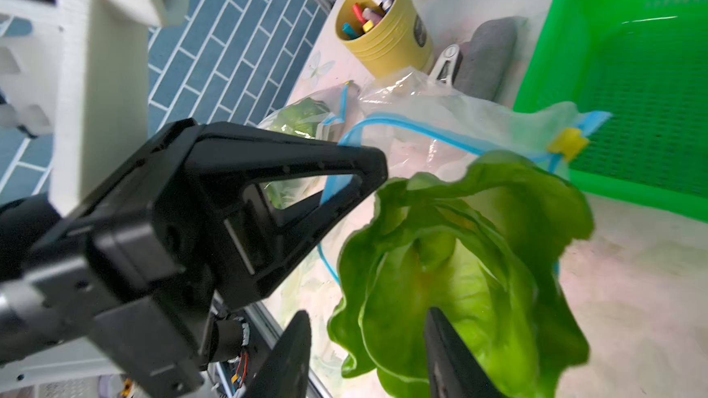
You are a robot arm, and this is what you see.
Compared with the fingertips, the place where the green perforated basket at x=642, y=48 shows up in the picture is higher.
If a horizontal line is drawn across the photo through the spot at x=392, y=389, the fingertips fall above it.
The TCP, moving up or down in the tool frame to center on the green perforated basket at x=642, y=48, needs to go 2.3 in up.
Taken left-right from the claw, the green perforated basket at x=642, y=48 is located 12.5 in to the right.
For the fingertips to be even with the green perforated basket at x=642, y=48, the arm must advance 10.7 in.
